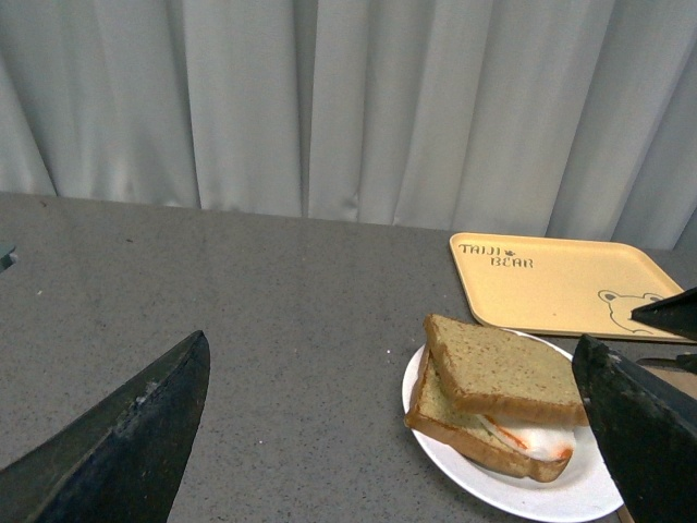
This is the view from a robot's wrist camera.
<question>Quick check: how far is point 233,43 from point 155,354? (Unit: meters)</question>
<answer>0.424 m</answer>
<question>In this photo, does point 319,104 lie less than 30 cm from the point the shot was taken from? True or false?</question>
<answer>false</answer>
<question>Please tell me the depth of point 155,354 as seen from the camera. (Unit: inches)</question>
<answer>17.9 in</answer>
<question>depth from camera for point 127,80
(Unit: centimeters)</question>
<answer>61.9 cm</answer>
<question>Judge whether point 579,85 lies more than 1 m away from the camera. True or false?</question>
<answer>false</answer>
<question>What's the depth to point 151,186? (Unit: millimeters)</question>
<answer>734 mm</answer>
